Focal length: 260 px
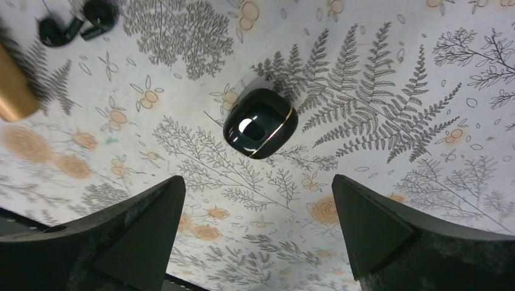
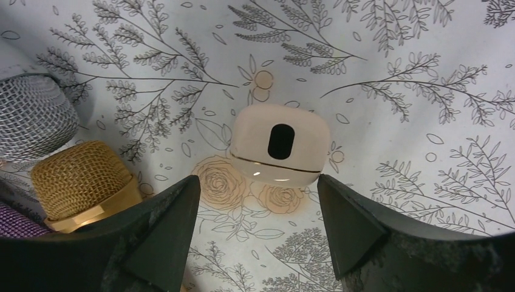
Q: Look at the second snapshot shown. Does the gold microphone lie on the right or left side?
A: left
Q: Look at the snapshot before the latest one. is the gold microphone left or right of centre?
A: left
